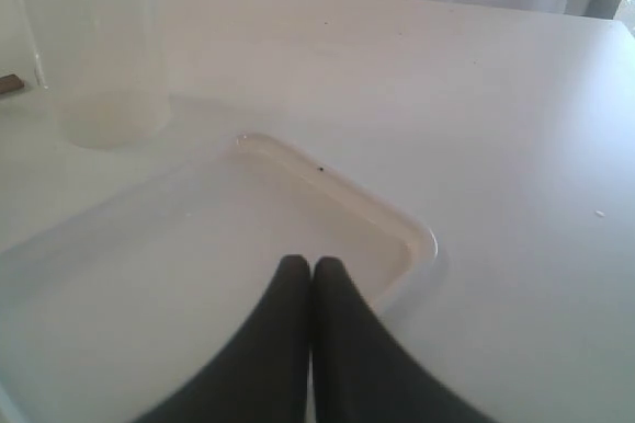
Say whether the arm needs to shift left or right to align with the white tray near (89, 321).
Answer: Left, judging by the image.
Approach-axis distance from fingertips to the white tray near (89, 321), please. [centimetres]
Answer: 12.4cm more.
